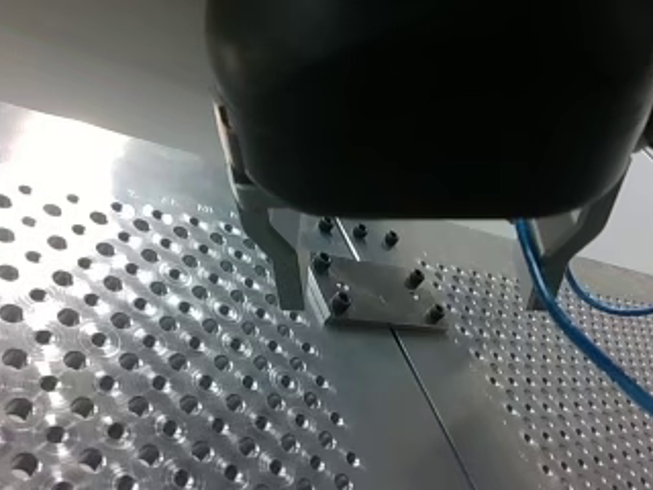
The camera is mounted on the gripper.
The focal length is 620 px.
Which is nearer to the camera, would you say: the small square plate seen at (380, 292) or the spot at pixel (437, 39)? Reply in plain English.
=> The spot at pixel (437, 39) is closer.
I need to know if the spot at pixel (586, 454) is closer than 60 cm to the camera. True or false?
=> true
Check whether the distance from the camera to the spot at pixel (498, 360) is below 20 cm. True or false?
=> false
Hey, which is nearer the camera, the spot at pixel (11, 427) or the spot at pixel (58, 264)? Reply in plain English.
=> Closer: the spot at pixel (11, 427)
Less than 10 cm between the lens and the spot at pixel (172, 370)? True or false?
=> false
